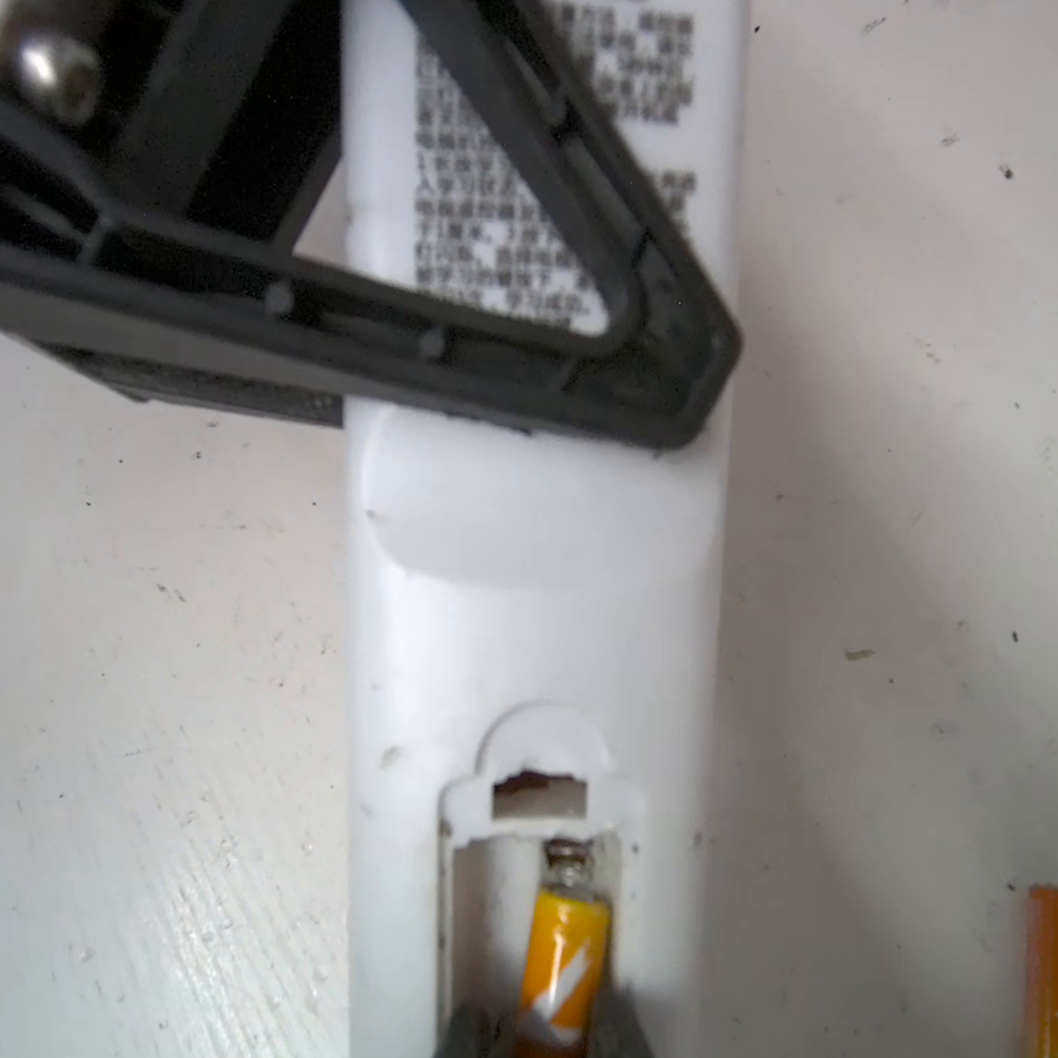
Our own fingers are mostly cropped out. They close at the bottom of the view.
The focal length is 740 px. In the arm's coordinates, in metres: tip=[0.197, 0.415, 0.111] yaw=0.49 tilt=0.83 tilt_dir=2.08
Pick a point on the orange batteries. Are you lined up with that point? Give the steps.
Orange batteries: at (562, 957)
Spot straight below the gripper: (531, 1036)
Gap right in the picture ≈ 0.004 m
Gap up in the picture ≈ 0.009 m
Picture right, in the arm's axes = (cos(yaw), sin(yaw)) = (cos(0.49), sin(0.49)) = (0.882, 0.471)
Picture up, in the arm's axes = (-sin(yaw), cos(yaw)) = (-0.471, 0.882)
Move = gap right · picture right + gap up · picture up = 0.004 · (0.882, 0.471) + 0.009 · (-0.471, 0.882) = (-0.001, 0.010) m
Target = tip + move = (0.197, 0.415) + (-0.001, 0.010) = (0.196, 0.425) m
Distance to move = √((-0.001)² + 0.010²) = 0.010 m
Lined up (within 0.02 m)? 0.010 < 0.02, so yes
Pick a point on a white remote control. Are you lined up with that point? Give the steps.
White remote control: at (529, 609)
Spot straight below the gripper: (531, 1036)
Gap right in the picture ≈ 0.000 m
Gap up in the picture ≈ 0.045 m
Picture right, in the arm's axes = (cos(yaw), sin(yaw)) = (cos(0.49), sin(0.49)) = (0.882, 0.471)
Picture up, in the arm's axes = (-sin(yaw), cos(yaw)) = (-0.471, 0.882)
Move = gap right · picture right + gap up · picture up = 0.000 · (0.882, 0.471) + 0.045 · (-0.471, 0.882) = (-0.021, 0.040) m
Target = tip + move = (0.197, 0.415) + (-0.021, 0.040) = (0.176, 0.455) m
Distance to move = √((-0.021)² + 0.040²) = 0.045 m
Lined up (within 0.02 m)? 0.045 ≥ 0.02, so no
